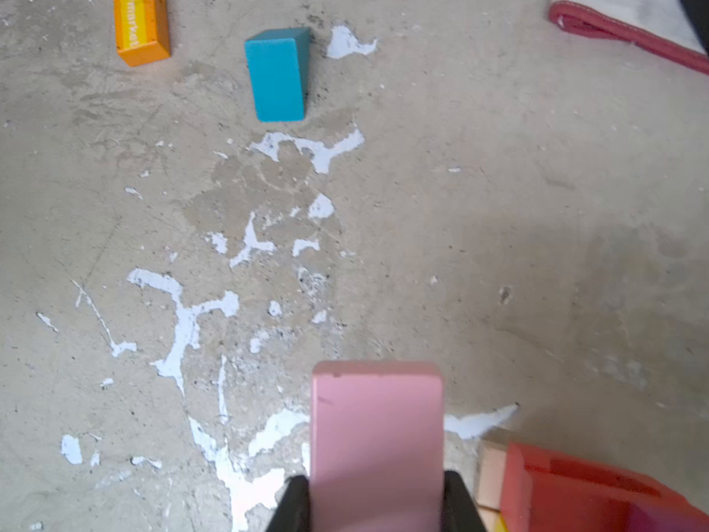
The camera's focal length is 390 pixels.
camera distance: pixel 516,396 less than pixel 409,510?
Nope.

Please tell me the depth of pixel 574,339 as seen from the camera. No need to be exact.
About 20 centimeters.

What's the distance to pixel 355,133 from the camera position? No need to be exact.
About 23 centimeters.

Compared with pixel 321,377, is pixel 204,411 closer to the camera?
Nope.

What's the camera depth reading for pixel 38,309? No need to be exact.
About 25 centimeters.

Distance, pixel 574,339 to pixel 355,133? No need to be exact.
About 16 centimeters.

